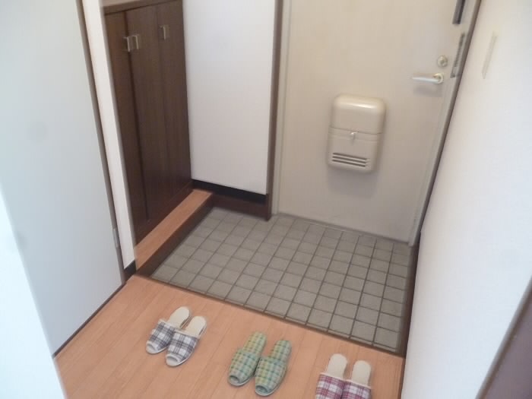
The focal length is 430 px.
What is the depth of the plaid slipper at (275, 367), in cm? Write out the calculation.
Edges: (280, 339), (263, 396)
Physical size across the view ≈ 22.2 cm
Size in pixels = √((280 - 263)² + (396 - 339)²) = 59 px
Depth = focal length × physical size / size in pixels = 430 × 22.2 / 59 = 161.8 cm
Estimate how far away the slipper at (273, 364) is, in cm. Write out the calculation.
Edges: (280, 339), (263, 396)
Physical size across the view ≈ 22.2 cm
Size in pixels = √((280 - 263)² + (396 - 339)²) = 59 px
Depth = focal length × physical size / size in pixels = 430 × 22.2 / 59 = 161.8 cm
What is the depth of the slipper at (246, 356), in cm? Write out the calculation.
Edges: (256, 332), (235, 386)
Physical size across the view ≈ 22.0 cm
Size in pixels = √((256 - 235)² + (386 - 332)²) = 58 px
Depth = focal length × physical size / size in pixels = 430 × 22.0 / 58 = 163.1 cm
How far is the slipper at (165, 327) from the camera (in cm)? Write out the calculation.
Edges: (183, 306), (149, 353)
Physical size across the view ≈ 23.7 cm
Size in pixels = √((183 - 149)² + (353 - 306)²) = 58 px
Depth = focal length × physical size / size in pixels = 430 × 23.7 / 58 = 175.7 cm
